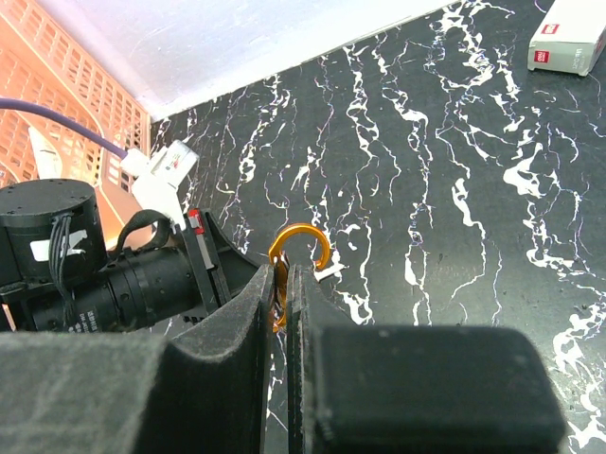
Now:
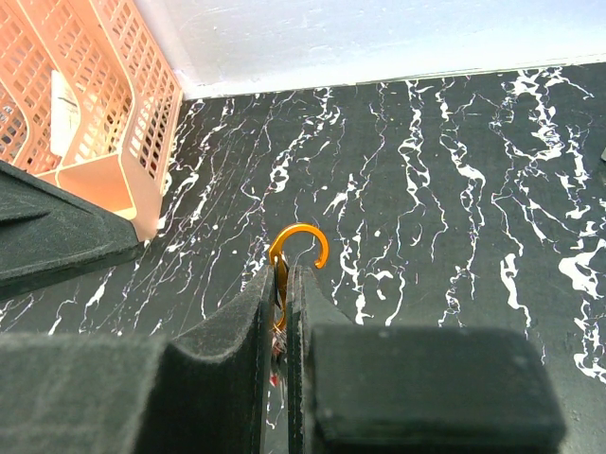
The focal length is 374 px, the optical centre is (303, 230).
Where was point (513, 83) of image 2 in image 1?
[440, 21]
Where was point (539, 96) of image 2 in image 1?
[465, 26]
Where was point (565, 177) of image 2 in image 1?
[499, 95]
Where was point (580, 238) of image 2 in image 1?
[519, 148]
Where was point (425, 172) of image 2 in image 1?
[373, 127]
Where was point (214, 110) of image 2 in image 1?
[180, 124]
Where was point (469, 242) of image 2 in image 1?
[421, 179]
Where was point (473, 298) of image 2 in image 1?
[433, 227]
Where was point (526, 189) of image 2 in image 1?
[465, 116]
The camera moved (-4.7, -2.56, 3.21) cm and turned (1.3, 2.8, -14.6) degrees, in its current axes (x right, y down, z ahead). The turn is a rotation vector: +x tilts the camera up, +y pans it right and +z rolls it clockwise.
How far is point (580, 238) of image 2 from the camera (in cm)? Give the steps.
Same point in image 1: (519, 148)
Lens distortion: small
Corrected for the turn = (519, 148) rotated by (-1.3, -2.8, 14.6) degrees = (507, 212)
Shift in x = 507 - 580 = -73 px
Pixels from centre = 507 - 303 = 204 px
Depth = (focal length * move right - pixels from centre * move ahead) / shift = (374 * (-4.7) - 204 * 3.21) / (-73) = (-1757.8 - 654.84) / (-73) = -2412.64 / (-73) = 33.0 cm
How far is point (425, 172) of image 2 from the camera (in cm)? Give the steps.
Same point in image 1: (373, 127)
Lens distortion: small
Corrected for the turn = (373, 127) rotated by (-1.3, -2.8, 14.6) degrees = (376, 155)
Shift in x = 376 - 425 = -49 px
Pixels from centre = 376 - 303 = 73 px
Depth = (focal length * move right - pixels from centre * move ahead) / shift = (374 * (-4.7) - 73 * 3.21) / (-49) = (-1757.8 - 234.33) / (-49) = -1992.13 / (-49) = 40.7 cm
